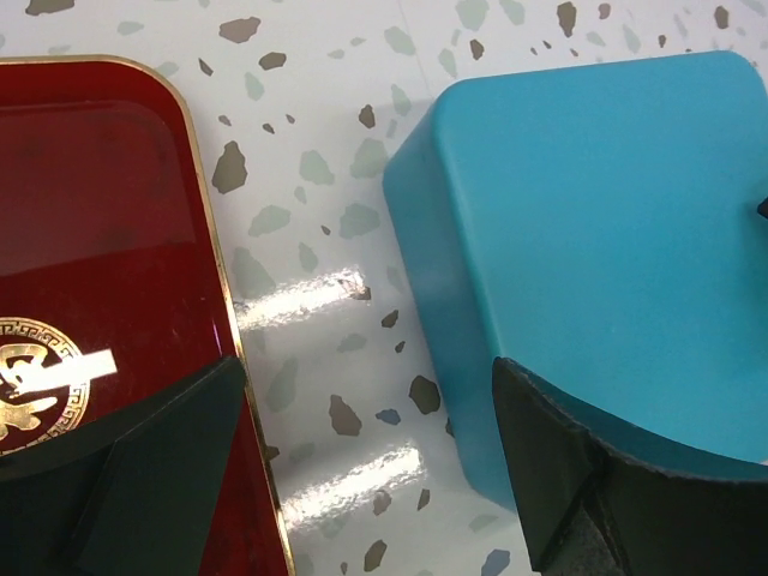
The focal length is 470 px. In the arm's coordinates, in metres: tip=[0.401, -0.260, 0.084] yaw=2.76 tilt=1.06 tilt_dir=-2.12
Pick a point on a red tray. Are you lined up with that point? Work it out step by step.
Red tray: at (113, 269)
Going straight down, the gripper lands at: (329, 373)
Gap right in the picture ≈ -0.091 m
Gap up in the picture ≈ 0.041 m
Picture right, in the arm's axes = (cos(yaw), sin(yaw)) = (cos(2.76), sin(2.76)) = (-0.928, 0.372)
Picture up, in the arm's axes = (-sin(yaw), cos(yaw)) = (-0.372, -0.928)
Move = gap right × picture right + gap up × picture up = -0.091 × (-0.928, 0.372) + 0.041 × (-0.372, -0.928) = (0.069, -0.072) m
Target = tip + move = (0.401, -0.260) + (0.069, -0.072) = (0.470, -0.332) m
Distance to move = √(0.069² + (-0.072)²) = 0.100 m
Lined up (within 0.02 m)? 0.100 ≥ 0.02, so no
